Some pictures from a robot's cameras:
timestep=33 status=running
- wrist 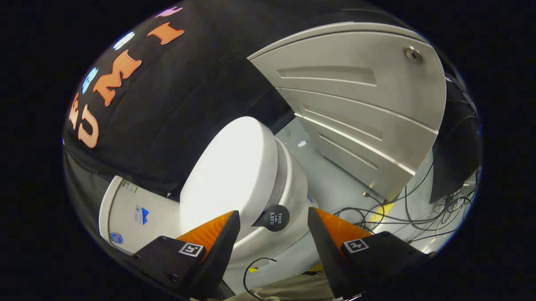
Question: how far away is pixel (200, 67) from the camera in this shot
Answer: The camera is 64.4cm from pixel (200, 67).

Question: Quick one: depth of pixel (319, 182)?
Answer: I'd say 56.3cm.

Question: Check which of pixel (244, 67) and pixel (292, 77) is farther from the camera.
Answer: My answer is pixel (244, 67).

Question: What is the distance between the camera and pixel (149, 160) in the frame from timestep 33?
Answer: It's roughly 79.2cm from the lens.

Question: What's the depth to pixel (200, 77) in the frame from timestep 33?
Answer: 68.1cm.

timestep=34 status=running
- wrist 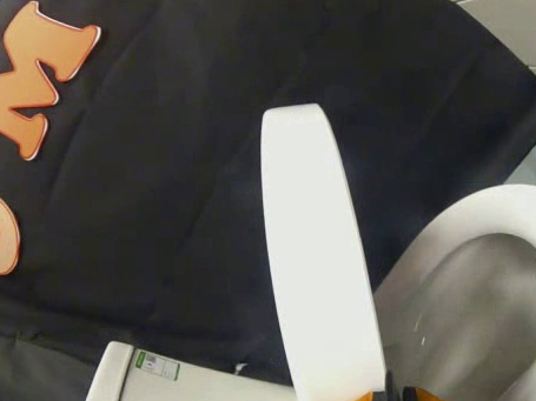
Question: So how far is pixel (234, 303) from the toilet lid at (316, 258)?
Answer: Estimated: 104.4cm.

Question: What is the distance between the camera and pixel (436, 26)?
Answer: Roughly 78.8cm.

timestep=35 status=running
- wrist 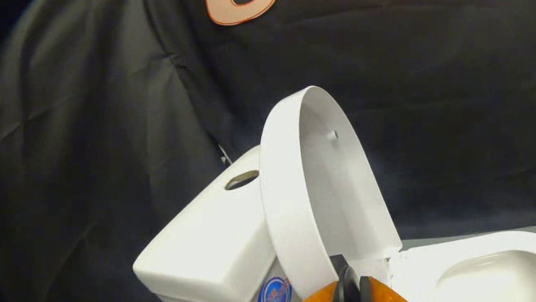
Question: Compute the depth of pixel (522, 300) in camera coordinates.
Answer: It's about 27.8cm away.

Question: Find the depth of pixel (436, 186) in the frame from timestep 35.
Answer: Approximately 89.1cm.

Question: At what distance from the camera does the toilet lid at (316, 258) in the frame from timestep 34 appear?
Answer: About 14.0cm.

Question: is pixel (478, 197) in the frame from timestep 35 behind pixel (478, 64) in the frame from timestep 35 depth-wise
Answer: yes

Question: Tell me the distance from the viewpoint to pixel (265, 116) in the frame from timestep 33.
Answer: It's roughly 102.2cm from the lens.

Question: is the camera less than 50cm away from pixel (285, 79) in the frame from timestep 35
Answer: no

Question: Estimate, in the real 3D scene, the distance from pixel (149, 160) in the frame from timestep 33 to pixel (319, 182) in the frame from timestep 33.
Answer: approx 111.6cm

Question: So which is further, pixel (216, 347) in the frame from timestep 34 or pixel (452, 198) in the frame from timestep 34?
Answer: Pixel (216, 347) in the frame from timestep 34 sits farther back.

